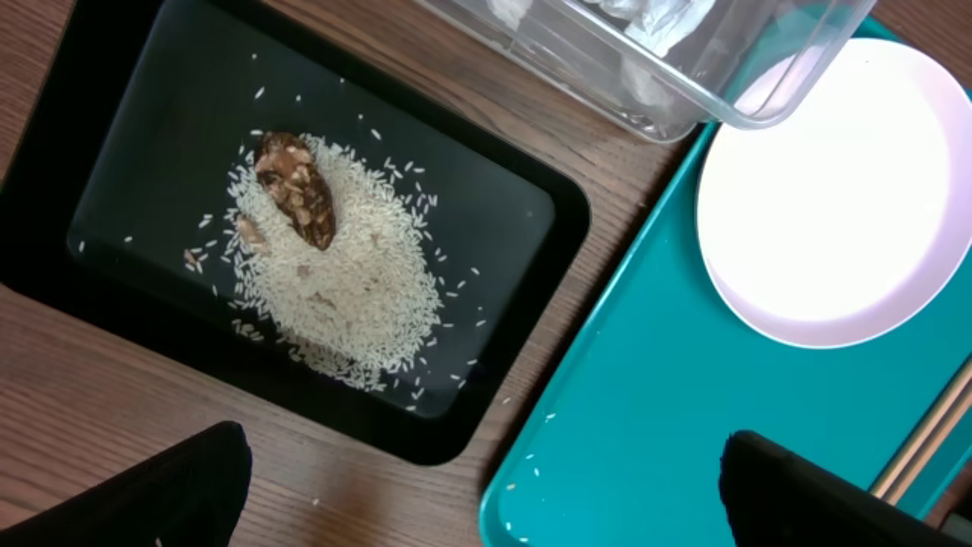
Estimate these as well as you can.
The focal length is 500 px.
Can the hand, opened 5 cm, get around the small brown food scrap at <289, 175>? yes
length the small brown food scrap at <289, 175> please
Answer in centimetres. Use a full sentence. The overall length of the small brown food scrap at <289, 175> works out to 6.5 cm.
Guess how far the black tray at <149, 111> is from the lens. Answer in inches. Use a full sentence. In this image, the depth of the black tray at <149, 111> is roughly 10.6 in.
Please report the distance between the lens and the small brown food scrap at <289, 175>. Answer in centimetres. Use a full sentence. The z-distance from the camera to the small brown food scrap at <289, 175> is 26.3 cm.
